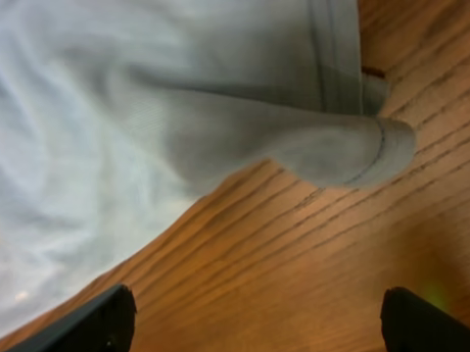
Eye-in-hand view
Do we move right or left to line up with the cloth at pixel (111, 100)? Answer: I'd say left.
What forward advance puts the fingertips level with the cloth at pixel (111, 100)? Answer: The cloth at pixel (111, 100) is 7.3cm ahead.
